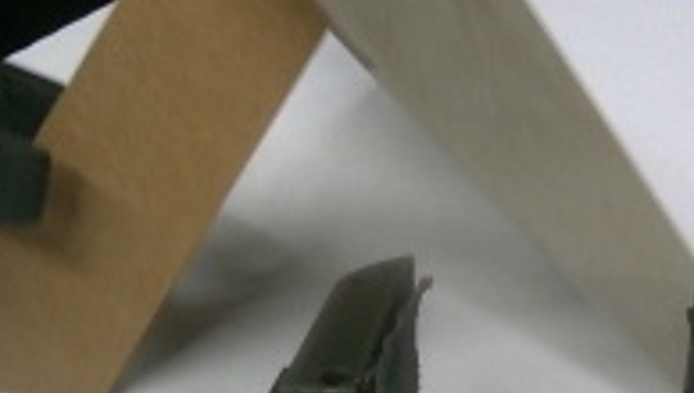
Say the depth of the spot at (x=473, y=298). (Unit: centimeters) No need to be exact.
It's roughly 25 cm from the lens.
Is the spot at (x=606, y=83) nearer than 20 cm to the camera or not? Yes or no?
no
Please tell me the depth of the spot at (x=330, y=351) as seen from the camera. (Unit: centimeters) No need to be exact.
8 cm from the camera.
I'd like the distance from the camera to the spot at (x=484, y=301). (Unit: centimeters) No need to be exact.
Around 25 cm.
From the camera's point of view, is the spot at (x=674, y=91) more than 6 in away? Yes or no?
yes
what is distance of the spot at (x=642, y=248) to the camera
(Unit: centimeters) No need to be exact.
Roughly 16 cm from the viewpoint.
